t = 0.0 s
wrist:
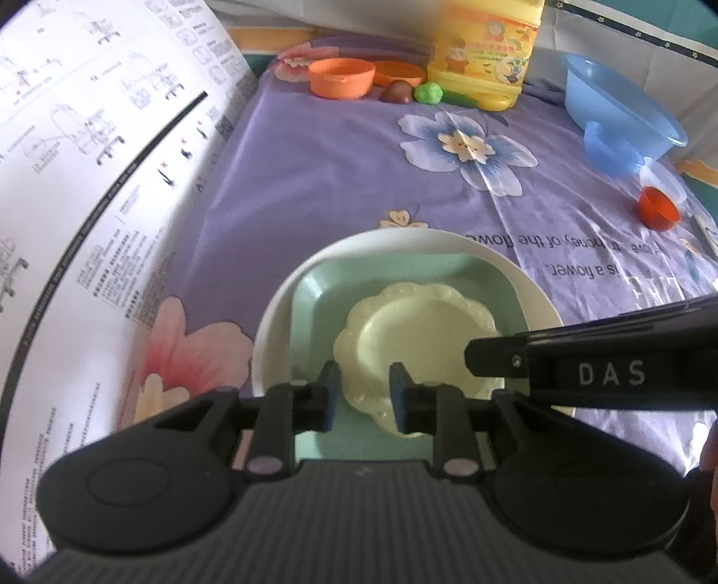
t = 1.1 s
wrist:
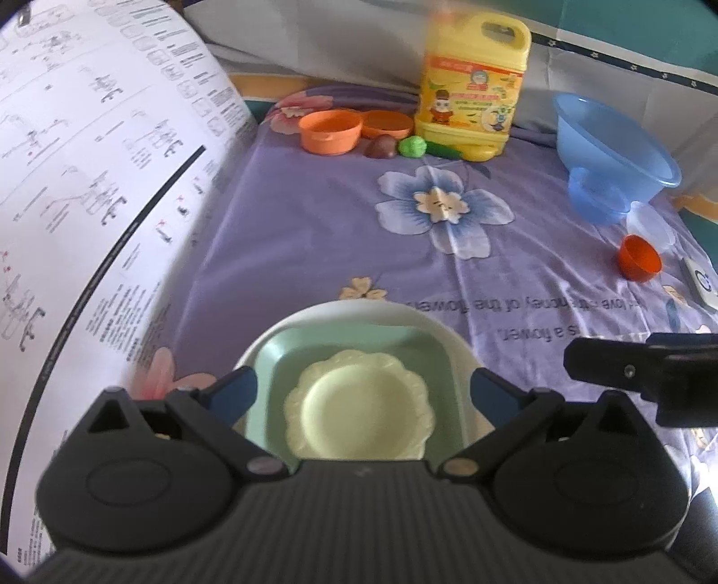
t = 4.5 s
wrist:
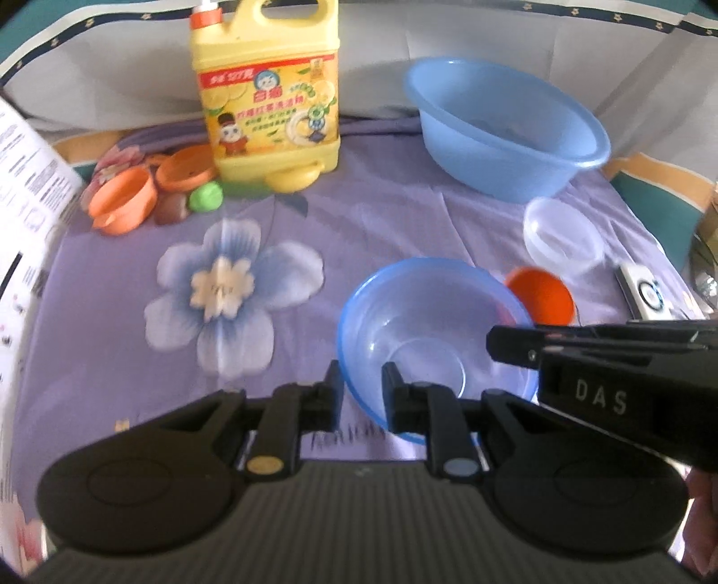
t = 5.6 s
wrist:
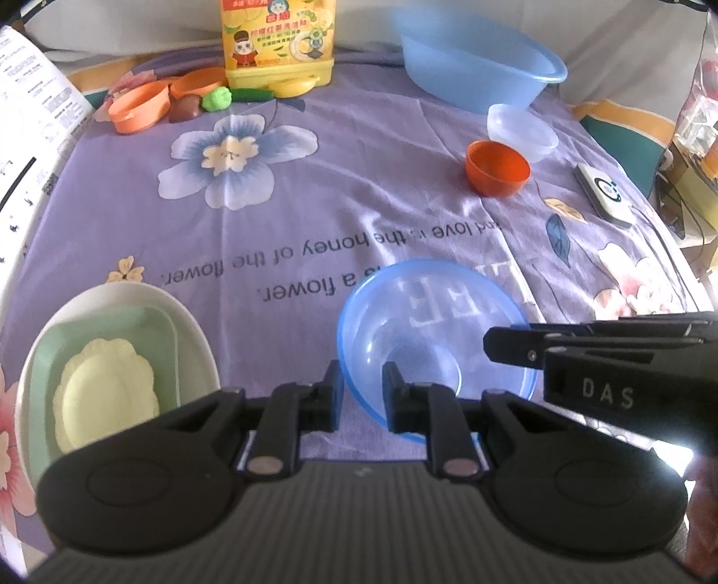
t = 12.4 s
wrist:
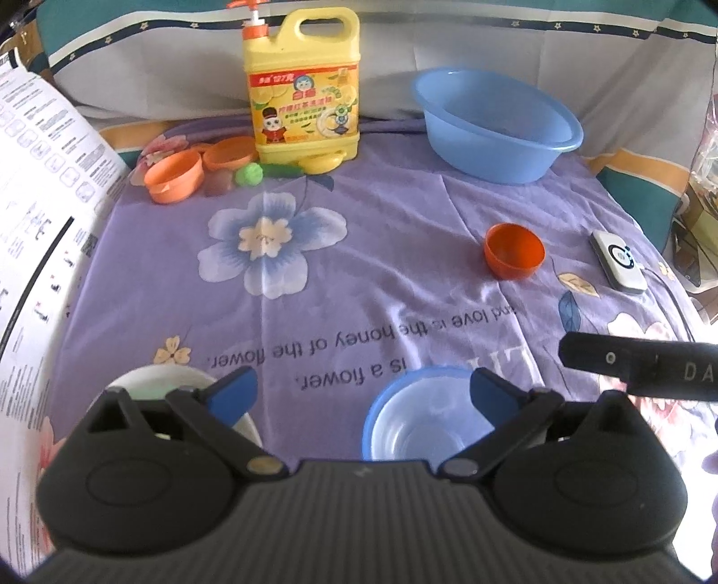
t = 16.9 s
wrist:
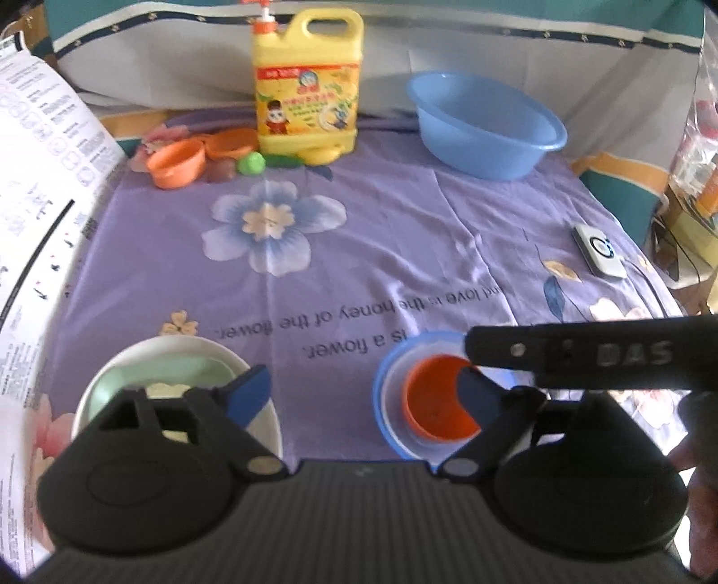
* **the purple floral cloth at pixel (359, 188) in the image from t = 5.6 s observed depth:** 0.288 meters
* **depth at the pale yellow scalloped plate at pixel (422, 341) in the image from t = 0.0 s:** 0.178 meters
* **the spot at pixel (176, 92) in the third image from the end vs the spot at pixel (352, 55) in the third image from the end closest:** The spot at pixel (176, 92) in the third image from the end
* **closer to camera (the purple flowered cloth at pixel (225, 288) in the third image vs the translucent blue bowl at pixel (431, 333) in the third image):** The translucent blue bowl
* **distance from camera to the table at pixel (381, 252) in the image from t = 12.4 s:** 0.347 meters
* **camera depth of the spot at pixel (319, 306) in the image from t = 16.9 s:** 0.303 meters
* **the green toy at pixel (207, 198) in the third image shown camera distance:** 0.326 meters
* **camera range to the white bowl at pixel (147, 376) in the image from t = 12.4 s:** 0.231 meters
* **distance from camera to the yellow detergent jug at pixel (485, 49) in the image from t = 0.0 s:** 0.354 meters
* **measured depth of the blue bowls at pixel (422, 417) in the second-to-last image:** 0.236 meters
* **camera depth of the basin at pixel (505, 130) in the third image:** 0.455 meters
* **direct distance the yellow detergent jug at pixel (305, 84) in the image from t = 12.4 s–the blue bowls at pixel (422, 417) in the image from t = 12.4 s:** 0.394 meters
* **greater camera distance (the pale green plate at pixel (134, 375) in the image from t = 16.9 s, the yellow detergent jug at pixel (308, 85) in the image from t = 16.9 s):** The yellow detergent jug
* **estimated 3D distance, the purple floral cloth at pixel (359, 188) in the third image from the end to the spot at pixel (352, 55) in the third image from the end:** 0.327 meters
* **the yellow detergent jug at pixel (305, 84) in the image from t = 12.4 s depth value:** 0.361 meters
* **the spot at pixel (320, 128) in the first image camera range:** 0.342 meters
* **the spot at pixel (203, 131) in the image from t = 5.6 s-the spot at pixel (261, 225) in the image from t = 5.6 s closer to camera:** The spot at pixel (261, 225) in the image from t = 5.6 s
